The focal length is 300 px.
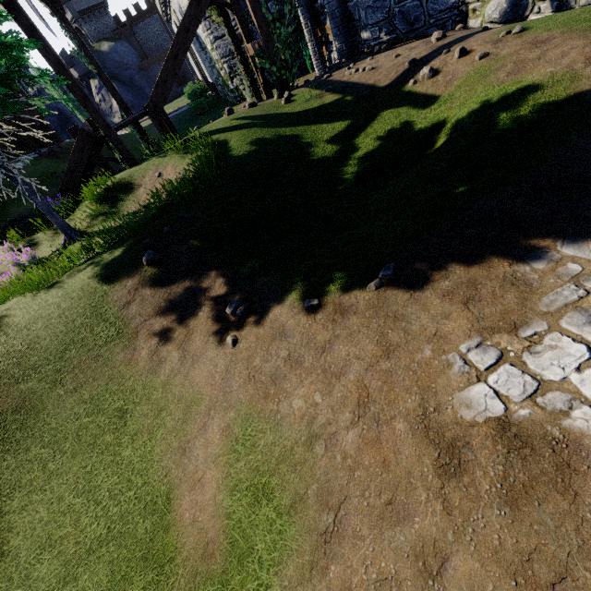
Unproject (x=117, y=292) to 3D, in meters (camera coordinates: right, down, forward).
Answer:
(-3.29, -0.06, 5.48)

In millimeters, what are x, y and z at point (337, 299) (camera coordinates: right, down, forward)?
(527, 52, 3705)

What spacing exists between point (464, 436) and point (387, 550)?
972 millimetres

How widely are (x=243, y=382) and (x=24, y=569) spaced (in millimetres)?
2969

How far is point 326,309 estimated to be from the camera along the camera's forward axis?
3660 mm

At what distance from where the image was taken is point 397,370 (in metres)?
2.76

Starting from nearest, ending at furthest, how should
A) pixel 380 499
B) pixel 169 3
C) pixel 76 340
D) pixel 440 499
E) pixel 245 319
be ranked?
pixel 440 499 → pixel 380 499 → pixel 245 319 → pixel 76 340 → pixel 169 3

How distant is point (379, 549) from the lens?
81.1 inches

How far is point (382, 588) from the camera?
6.36ft

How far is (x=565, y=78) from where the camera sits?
4.47 m

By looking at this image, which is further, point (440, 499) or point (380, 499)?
point (380, 499)

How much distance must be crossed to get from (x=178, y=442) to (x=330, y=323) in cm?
226

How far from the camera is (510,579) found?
171 centimetres

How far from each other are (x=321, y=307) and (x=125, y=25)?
222ft

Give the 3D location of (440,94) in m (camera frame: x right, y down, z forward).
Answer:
(2.96, -4.08, 6.01)

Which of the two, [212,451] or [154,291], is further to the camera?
[154,291]

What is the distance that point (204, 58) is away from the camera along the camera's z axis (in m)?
23.9

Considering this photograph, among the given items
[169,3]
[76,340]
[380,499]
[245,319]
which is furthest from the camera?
[169,3]

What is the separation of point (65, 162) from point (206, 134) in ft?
41.1

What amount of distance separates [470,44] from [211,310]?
7.81 metres

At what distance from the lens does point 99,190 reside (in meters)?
9.48

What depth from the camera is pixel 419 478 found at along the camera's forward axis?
220 centimetres
